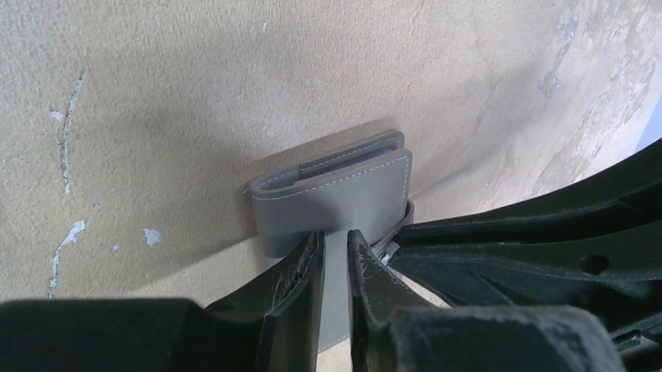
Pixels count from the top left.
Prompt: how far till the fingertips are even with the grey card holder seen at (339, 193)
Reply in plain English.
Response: About 12 mm, forward only.

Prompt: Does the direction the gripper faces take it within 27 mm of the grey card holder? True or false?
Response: True

